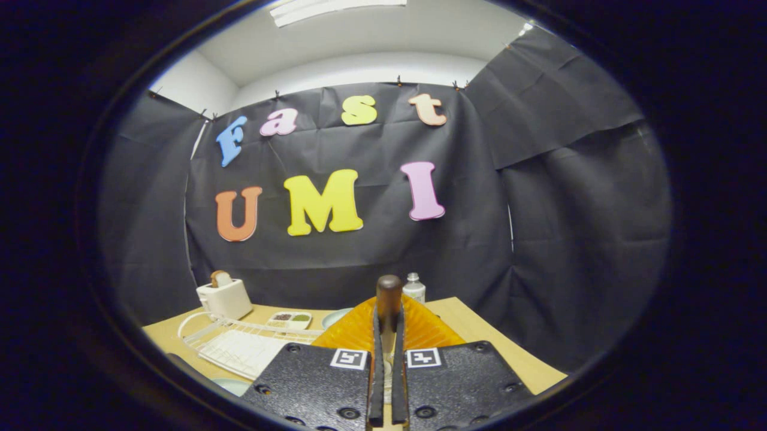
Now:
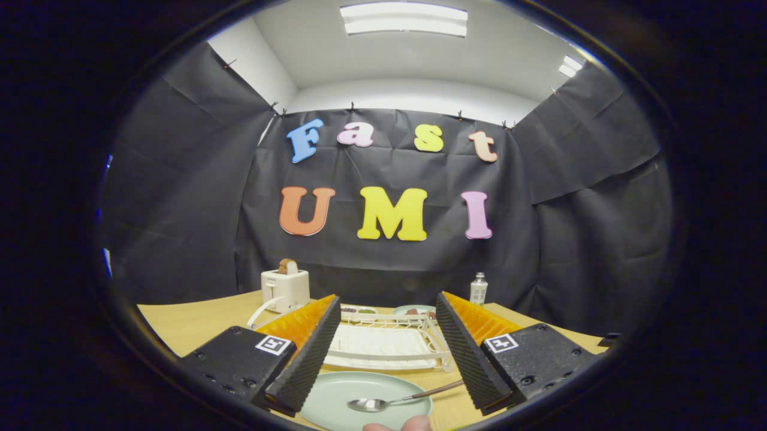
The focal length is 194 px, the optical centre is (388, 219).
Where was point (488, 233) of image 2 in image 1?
[439, 211]
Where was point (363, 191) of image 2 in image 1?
[287, 183]
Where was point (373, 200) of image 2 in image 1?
[298, 191]
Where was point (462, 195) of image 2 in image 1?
[402, 168]
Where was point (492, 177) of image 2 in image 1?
[441, 143]
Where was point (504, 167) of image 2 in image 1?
[457, 130]
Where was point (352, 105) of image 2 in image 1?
[277, 93]
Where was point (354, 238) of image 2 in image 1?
[286, 236]
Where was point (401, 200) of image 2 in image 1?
[328, 185]
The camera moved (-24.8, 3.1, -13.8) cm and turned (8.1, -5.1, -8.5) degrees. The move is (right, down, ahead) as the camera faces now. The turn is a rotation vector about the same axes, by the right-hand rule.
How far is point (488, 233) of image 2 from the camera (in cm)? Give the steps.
In image 1: (439, 211)
Lens distortion: too large to triangulate
Estimated depth ~ 98.0 cm
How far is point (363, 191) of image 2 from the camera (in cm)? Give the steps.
In image 1: (287, 183)
Lens distortion: too large to triangulate
Estimated depth ~ 102.4 cm
